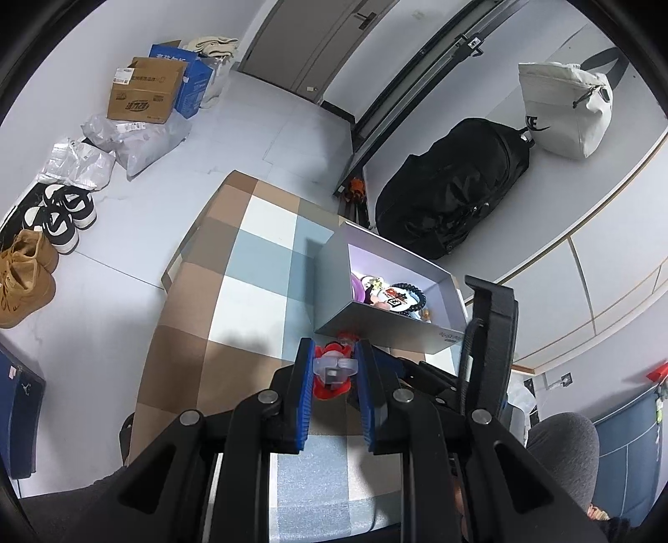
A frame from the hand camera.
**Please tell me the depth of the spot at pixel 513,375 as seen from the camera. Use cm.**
approx. 118.9 cm

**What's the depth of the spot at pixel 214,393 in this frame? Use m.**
approx. 0.160 m

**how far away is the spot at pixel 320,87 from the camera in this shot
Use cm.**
approx. 181.8 cm

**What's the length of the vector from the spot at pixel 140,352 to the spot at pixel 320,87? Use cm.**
approx. 239.1 cm

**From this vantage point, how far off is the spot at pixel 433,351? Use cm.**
approx. 30.5 cm

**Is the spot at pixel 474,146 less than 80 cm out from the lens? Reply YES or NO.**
YES

